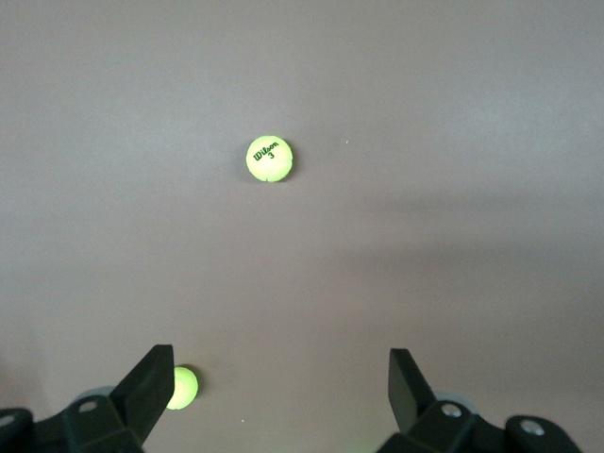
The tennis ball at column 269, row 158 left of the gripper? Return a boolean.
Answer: True
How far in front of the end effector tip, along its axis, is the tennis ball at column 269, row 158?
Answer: The axial distance from the jaws to the tennis ball at column 269, row 158 is 373 millimeters.
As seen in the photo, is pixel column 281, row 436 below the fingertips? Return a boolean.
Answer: True.
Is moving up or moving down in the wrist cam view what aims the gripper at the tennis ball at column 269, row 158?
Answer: In this camera frame, the fingers aim at the tennis ball at column 269, row 158 once they move up.
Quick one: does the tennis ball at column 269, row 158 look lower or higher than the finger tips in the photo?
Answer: The tennis ball at column 269, row 158 is higher in the photo.
